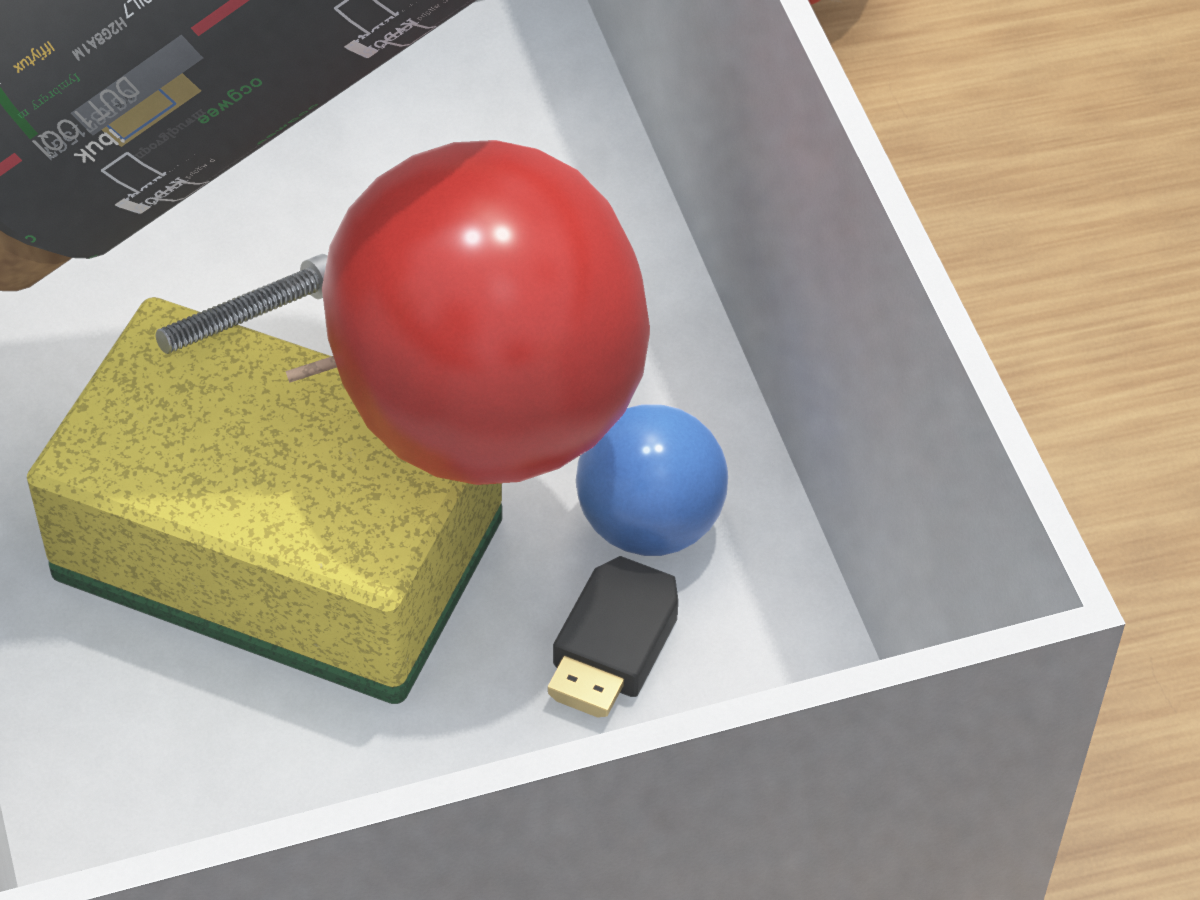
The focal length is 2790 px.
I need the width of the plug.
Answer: Roughly 0.02 m.
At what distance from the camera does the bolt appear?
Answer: Roughly 0.61 m.
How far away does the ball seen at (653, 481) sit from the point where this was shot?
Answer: Roughly 0.60 m.
